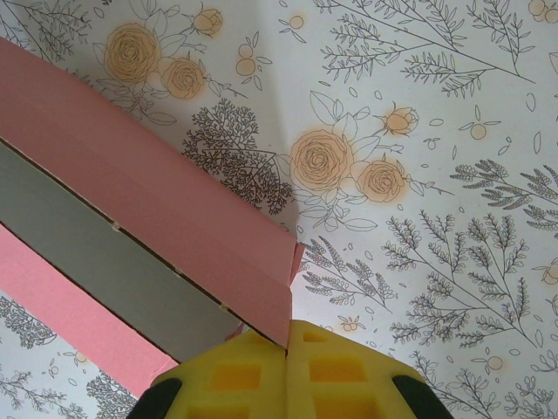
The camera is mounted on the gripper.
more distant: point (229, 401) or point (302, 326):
point (302, 326)
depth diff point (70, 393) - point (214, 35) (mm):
37
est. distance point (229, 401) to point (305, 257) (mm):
170
